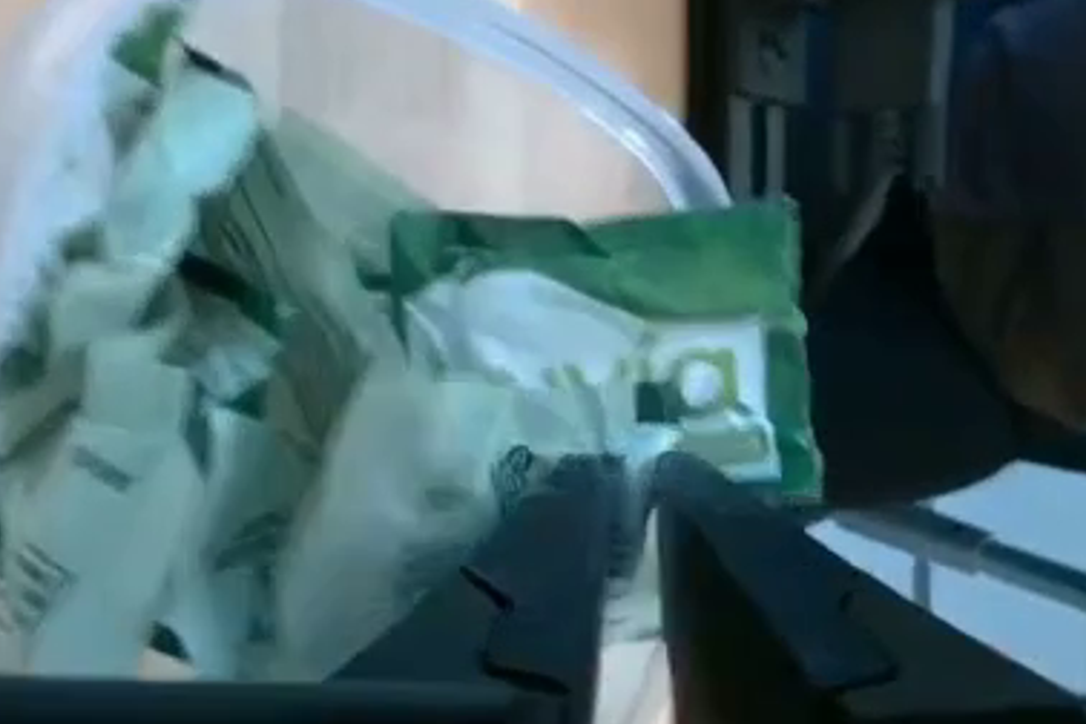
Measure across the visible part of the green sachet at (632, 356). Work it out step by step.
Physical size ~ 4.4 cm
Edges: (428, 363), (802, 351)
Size in pixels = sqrt((802 - 428)**2 + (363 - 351)**2) = 374 px
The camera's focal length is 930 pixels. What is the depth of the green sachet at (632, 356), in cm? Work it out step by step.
Depth = focal length * physical size / size in pixels = 930 * 4.4 / 374 = 10.9 cm
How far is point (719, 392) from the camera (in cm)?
10.8
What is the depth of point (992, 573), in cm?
72.7
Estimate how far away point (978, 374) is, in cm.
63.2
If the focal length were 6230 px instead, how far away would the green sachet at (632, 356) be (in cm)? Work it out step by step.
Depth = focal length * physical size / size in pixels = 6230 * 4.4 / 374 = 73.3 cm
